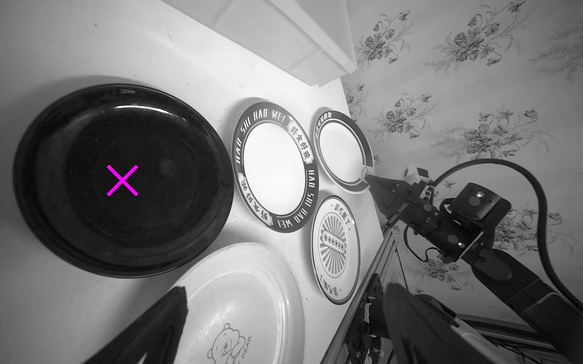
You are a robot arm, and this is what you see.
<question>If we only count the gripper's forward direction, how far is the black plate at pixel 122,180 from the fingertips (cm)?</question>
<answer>around 8.9 cm</answer>
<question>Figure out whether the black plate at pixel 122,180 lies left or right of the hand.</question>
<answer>left</answer>
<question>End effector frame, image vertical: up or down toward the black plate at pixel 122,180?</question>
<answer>up</answer>
